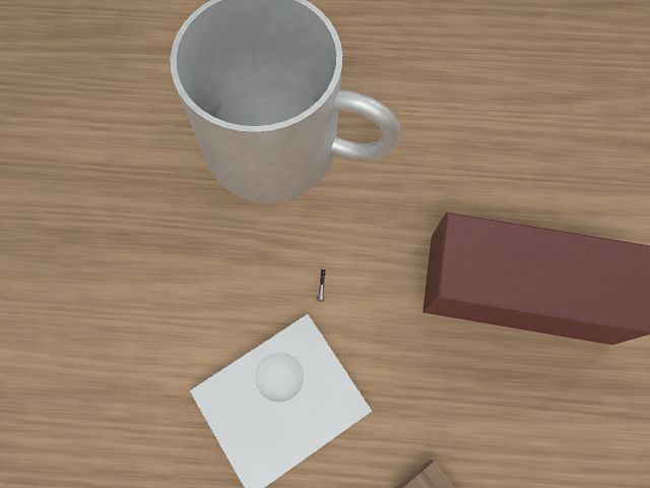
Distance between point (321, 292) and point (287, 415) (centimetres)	7.0
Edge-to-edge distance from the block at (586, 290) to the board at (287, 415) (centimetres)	5.6
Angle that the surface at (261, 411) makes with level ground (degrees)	0
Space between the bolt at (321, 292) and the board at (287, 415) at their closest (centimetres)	1.0
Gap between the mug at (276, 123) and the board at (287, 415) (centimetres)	7.3
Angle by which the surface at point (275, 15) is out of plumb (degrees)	0
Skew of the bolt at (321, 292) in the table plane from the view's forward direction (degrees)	2
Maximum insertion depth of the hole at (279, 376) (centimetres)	0.4
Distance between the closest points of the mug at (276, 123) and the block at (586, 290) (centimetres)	4.5
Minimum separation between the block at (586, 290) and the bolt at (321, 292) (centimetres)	5.7
